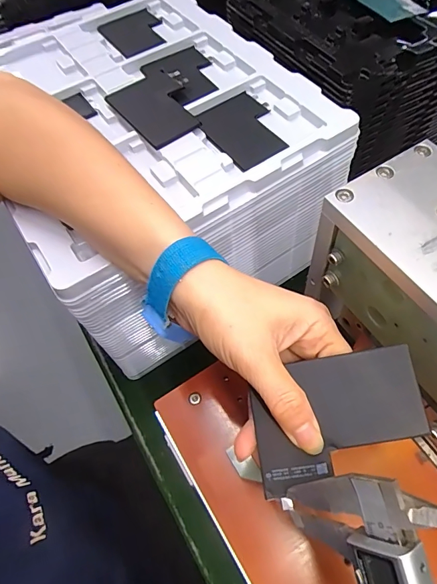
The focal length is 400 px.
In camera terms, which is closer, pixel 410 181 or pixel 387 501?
pixel 387 501

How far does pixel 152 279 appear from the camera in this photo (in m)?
0.231

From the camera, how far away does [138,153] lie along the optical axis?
13.81 inches

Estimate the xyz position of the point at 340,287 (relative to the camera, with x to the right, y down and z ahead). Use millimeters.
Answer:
(80, -3, 255)

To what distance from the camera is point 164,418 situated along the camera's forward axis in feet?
0.984

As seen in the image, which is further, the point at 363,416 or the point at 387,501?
the point at 363,416

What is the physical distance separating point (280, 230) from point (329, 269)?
129 mm

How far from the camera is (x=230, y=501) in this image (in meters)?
0.283

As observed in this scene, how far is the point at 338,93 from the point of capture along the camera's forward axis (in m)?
0.366

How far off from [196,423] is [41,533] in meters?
0.112

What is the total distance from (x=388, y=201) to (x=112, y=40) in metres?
0.419

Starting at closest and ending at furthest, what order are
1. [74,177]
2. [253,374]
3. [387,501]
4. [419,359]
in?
[387,501] < [253,374] < [419,359] < [74,177]

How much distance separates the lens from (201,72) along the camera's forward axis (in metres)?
0.398

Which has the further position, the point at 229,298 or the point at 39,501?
the point at 39,501

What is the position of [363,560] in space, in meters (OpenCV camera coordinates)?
(0.057, 0.105, 0.153)

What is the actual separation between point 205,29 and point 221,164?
0.679 ft

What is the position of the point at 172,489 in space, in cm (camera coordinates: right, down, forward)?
(-4.2, 18.6, 38.0)

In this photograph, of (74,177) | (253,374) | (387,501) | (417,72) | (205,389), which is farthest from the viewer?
(417,72)

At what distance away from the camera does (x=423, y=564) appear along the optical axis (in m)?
0.142

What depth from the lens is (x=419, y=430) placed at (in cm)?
19.5

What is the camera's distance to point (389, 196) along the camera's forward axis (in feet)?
0.689

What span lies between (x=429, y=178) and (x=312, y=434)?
0.152 metres

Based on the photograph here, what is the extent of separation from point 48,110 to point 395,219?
0.753ft
